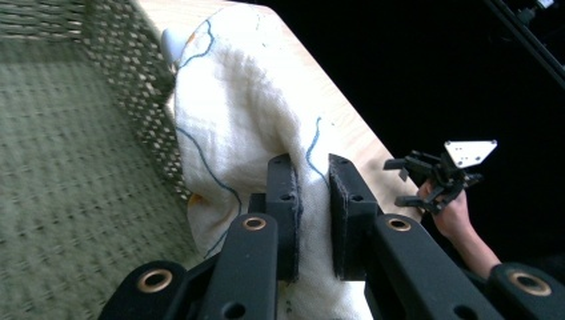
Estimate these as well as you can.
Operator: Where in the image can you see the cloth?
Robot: (233, 126)
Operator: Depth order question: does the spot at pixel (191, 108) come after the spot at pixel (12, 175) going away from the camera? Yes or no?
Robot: No
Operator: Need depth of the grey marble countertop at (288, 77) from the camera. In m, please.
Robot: Can't see any grey marble countertop
